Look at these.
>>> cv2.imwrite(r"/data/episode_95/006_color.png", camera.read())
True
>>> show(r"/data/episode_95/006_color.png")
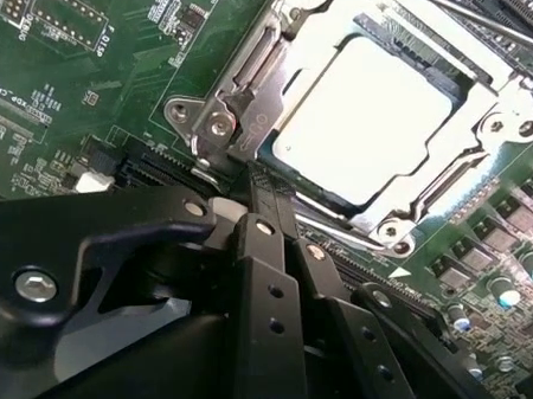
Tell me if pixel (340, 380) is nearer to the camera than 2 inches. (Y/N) N
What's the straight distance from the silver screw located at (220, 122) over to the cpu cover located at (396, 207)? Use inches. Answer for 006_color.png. 2.6 inches
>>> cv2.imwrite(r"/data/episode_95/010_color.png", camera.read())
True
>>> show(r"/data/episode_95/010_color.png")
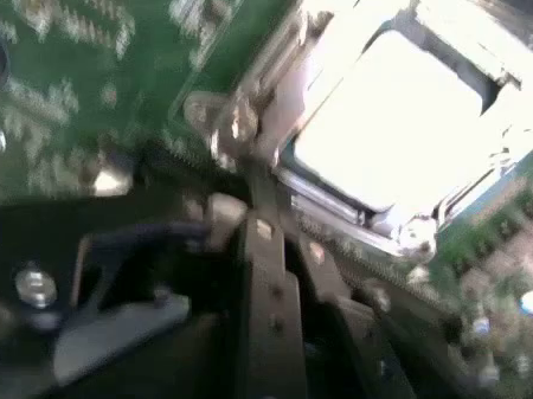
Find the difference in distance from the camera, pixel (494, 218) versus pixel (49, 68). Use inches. 1.2 inches
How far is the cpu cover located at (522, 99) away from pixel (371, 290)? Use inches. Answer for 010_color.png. 2.8 inches
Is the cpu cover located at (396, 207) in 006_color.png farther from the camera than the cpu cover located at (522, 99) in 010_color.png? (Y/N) Y
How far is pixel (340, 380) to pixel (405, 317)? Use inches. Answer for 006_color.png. 1.5 inches
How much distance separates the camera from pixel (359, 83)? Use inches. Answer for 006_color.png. 5.4 inches
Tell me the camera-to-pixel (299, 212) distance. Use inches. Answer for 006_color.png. 6.5 inches
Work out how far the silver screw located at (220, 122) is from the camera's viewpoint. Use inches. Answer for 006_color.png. 5.7 inches
